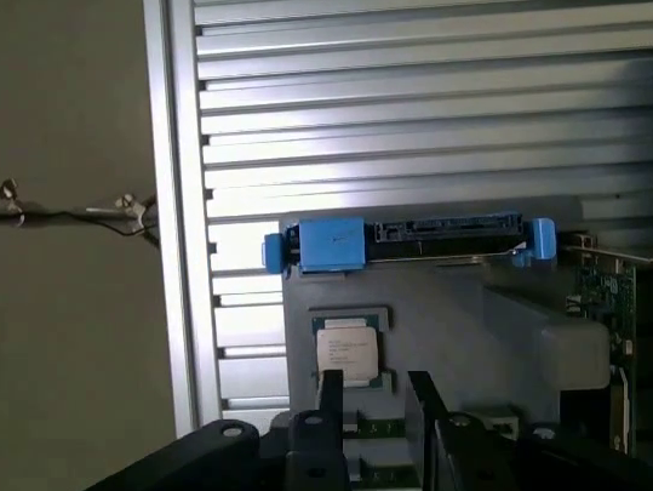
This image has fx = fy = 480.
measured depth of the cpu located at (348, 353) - 32.6 centimetres.
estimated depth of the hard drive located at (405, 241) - 19.1 centimetres.
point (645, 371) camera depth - 33.1 centimetres.
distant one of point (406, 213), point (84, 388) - Point (84, 388).
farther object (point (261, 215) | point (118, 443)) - Point (118, 443).
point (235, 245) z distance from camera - 35.1 centimetres.
